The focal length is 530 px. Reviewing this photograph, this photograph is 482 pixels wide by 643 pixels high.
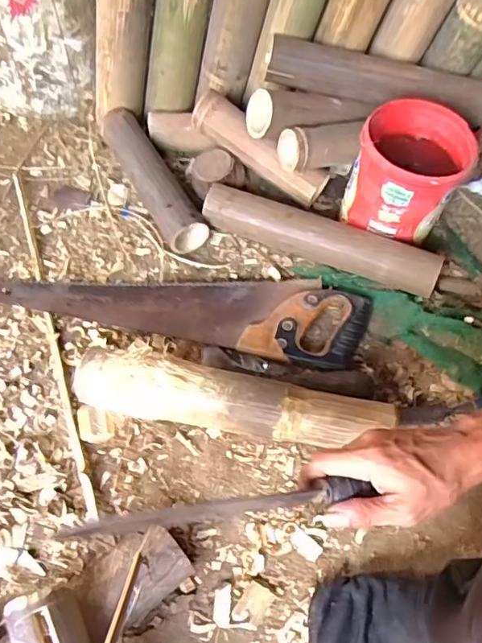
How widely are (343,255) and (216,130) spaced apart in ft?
0.854

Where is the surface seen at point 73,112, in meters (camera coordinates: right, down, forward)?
(-0.277, -0.341, 0.899)

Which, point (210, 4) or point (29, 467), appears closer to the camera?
point (29, 467)

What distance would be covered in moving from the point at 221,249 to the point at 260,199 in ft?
0.303

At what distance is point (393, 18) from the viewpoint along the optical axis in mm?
762

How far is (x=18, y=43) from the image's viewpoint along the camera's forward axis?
78.9cm

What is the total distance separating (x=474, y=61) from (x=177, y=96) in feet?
1.397

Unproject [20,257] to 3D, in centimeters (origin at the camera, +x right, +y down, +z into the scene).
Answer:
(-31.5, -9.0, 75.6)

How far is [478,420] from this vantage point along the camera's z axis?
0.404 m

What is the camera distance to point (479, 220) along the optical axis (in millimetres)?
821

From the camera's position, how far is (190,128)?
32.47 inches

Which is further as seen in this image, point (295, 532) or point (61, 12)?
point (61, 12)

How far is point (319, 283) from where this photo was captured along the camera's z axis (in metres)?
0.723

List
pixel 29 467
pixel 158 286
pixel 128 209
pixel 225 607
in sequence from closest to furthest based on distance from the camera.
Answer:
pixel 225 607 → pixel 29 467 → pixel 158 286 → pixel 128 209

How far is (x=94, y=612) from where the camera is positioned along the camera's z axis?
18.50 inches

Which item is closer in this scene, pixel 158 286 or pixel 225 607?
pixel 225 607

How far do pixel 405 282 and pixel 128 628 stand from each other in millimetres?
537

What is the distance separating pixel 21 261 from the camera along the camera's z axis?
0.749 metres

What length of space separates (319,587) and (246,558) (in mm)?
83

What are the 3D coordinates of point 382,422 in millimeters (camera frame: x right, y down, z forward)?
(153, 110, 564)

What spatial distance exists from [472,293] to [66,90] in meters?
0.695

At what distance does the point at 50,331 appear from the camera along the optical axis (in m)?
0.690

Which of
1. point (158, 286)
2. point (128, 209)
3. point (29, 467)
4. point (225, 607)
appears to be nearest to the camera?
point (225, 607)
